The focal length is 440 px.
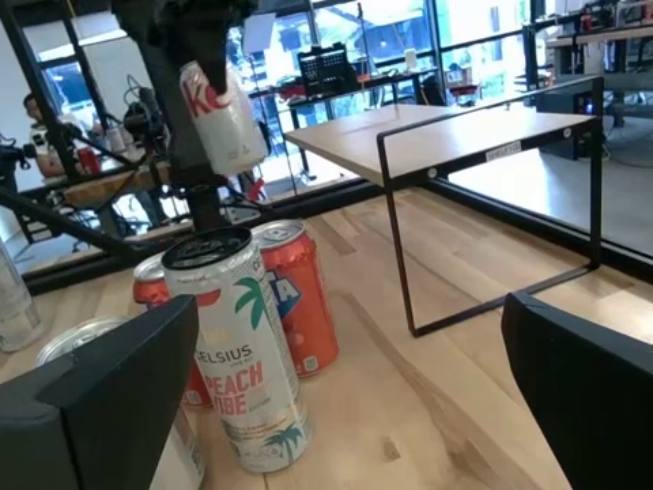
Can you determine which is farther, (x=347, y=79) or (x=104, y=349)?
(x=347, y=79)

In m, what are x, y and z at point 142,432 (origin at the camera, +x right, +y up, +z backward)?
(-0.033, -0.033, -0.076)

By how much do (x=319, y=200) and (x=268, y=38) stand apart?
2445 mm

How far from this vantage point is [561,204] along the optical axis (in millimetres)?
2372

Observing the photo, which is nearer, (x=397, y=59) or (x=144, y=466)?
(x=144, y=466)

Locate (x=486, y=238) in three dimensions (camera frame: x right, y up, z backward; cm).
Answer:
(19.5, 0.7, -54.2)

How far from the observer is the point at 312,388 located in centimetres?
35.9

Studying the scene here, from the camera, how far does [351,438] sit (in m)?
0.30

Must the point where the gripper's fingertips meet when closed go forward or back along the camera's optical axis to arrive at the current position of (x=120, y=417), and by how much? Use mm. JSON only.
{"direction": "back", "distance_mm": 41}

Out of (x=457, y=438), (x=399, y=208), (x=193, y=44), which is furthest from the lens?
(x=399, y=208)

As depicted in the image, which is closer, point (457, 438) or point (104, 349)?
point (104, 349)

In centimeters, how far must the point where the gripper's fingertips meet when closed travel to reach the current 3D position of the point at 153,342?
5.0

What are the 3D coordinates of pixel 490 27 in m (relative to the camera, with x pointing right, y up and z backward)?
(1.192, 1.580, -3.218)

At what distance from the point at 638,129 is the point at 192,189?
371.5 centimetres

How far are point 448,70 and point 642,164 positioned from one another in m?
1.40

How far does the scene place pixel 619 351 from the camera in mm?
79

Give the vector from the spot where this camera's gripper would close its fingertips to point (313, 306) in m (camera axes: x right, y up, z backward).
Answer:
(-0.018, -0.031, -0.243)

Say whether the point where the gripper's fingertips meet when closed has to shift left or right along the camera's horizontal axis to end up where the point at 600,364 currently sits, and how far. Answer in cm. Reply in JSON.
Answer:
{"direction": "right", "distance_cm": 4.3}

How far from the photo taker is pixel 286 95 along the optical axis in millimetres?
3040

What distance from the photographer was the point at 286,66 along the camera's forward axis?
3.15 m

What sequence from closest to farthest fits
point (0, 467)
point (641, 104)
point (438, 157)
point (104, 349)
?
point (0, 467) → point (104, 349) → point (438, 157) → point (641, 104)

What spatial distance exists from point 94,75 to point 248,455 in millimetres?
2313

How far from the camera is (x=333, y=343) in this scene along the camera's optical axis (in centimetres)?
38.2

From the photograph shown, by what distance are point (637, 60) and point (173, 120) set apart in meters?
3.18

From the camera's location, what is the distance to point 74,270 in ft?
2.36

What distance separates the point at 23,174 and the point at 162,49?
6.346 feet

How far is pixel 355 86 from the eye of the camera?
3.06 m
